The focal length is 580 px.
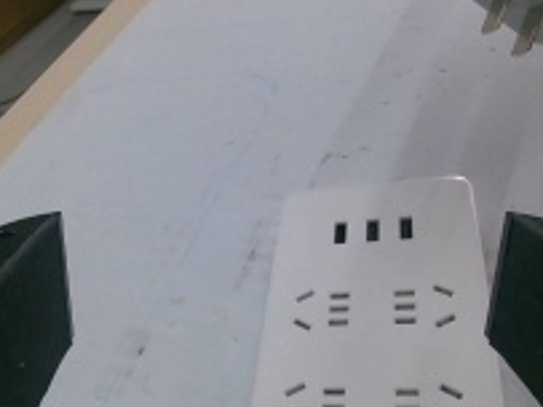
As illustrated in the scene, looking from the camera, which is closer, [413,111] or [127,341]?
[127,341]

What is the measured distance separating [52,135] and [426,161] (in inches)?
11.29

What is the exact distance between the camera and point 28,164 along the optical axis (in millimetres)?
426

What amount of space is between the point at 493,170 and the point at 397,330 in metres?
0.126

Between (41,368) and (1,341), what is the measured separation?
0.051ft

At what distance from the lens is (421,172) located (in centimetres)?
31.6

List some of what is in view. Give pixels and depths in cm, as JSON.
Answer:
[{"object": "strip", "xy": [383, 373], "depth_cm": 20.7}]

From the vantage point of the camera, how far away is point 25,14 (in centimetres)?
242.1

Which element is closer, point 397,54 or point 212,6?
point 397,54

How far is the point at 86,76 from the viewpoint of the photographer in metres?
0.505

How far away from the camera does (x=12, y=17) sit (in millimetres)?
2363

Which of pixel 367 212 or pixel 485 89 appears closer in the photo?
pixel 367 212

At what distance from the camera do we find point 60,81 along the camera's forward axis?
519 mm

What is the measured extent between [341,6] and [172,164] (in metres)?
0.197

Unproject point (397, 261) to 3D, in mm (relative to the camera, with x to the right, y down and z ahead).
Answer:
(51, 24, 241)

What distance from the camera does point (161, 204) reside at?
35.2 cm

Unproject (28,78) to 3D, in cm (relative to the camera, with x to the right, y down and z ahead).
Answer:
(-89.4, -45.5, 209.7)

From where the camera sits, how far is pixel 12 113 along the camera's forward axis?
50.7cm
